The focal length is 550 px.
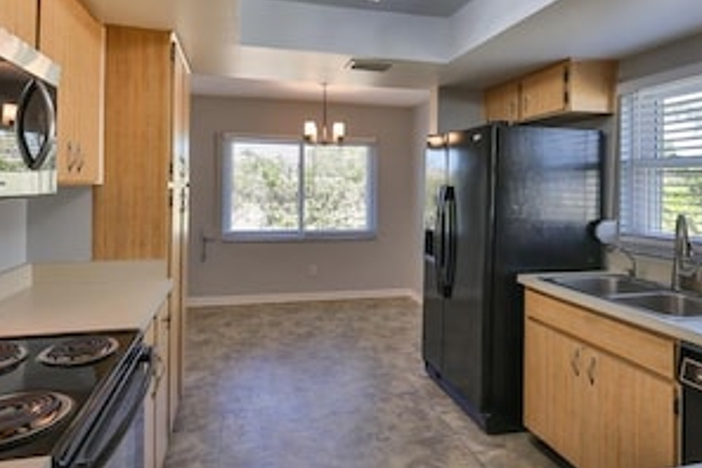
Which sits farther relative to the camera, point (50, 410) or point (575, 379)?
point (575, 379)

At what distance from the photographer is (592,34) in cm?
269

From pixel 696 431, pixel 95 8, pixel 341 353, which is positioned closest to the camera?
pixel 696 431

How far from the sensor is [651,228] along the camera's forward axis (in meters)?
3.06

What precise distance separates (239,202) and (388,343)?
2446 mm

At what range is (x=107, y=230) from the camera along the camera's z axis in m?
2.65

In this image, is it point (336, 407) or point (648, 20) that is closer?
point (648, 20)

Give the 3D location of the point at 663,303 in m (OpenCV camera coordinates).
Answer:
(1.52, 0.32, 2.69)

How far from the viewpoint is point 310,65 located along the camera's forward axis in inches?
143

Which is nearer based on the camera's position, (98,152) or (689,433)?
(689,433)

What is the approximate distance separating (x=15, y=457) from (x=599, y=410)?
7.32 feet

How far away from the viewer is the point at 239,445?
304cm

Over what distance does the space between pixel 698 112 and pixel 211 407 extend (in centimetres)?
323

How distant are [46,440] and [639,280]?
9.38 ft

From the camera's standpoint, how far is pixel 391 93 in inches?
223

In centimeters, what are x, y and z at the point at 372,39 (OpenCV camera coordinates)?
(14, -128, 341)

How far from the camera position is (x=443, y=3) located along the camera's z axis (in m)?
3.21

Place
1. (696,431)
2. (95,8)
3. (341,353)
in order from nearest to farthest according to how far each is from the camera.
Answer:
(696,431) < (95,8) < (341,353)

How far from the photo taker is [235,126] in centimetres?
605

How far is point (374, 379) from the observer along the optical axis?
4029 millimetres

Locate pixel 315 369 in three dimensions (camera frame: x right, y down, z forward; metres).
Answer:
(-0.26, 0.98, 4.21)

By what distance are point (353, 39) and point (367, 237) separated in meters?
3.44

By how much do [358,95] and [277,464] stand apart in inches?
160
